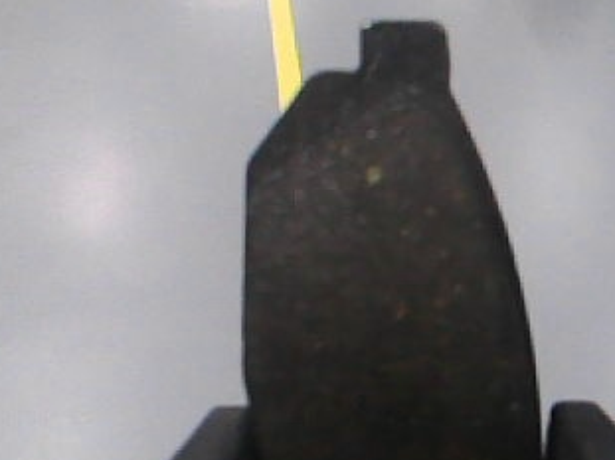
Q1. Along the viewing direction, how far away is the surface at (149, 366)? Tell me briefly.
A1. 1.53 meters from the camera.

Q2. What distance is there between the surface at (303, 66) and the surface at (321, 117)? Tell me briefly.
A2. My estimate is 2.22 meters.

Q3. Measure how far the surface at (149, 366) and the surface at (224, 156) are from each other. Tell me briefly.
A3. Around 0.61 meters, point to point.

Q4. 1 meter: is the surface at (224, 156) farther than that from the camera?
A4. Yes

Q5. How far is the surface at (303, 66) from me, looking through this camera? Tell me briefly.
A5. I'd estimate 2.33 meters.

